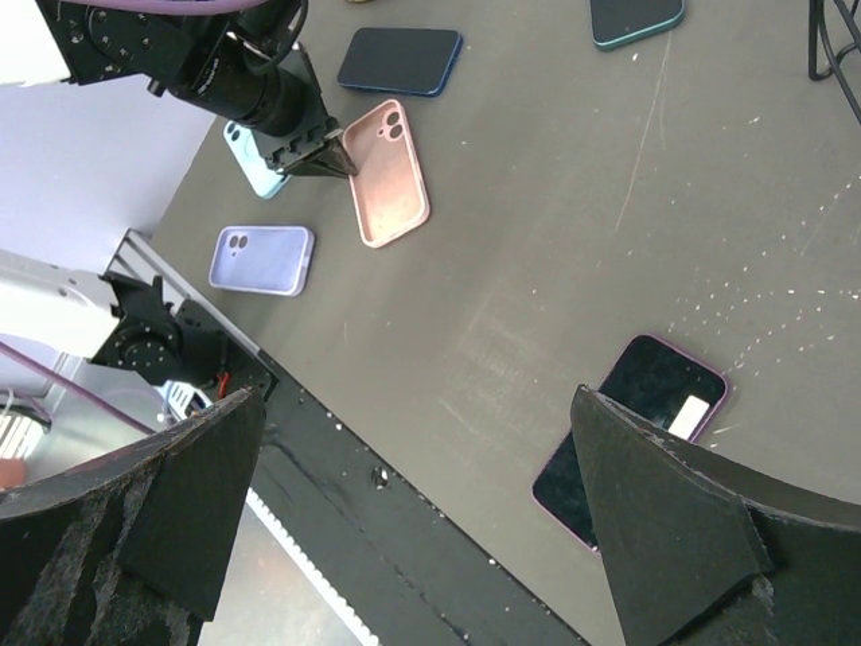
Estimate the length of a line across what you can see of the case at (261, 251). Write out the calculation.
Physical size ≈ 8.0 cm
Endpoints: (257, 293), (265, 226)
Size in the image = √((265 - 257)² + (293 - 226)²) = 67 px
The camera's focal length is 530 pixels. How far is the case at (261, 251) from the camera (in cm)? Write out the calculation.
Depth = focal length × physical size / size in the image = 530 × 8.0 / 67 = 63.3 cm
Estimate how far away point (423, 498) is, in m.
0.44
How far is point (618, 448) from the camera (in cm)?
11.4
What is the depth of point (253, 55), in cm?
38.6
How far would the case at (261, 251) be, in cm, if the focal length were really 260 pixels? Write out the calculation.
Depth = focal length × physical size / size in the image = 260 × 8.0 / 67 = 31.0 cm
